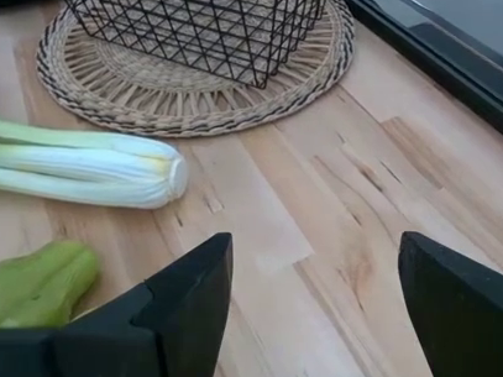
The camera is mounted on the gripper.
**Measure the gap from the fingertips to the yellow-green fruit near <24, 296>. Report lengths in mm.**
206 millimeters

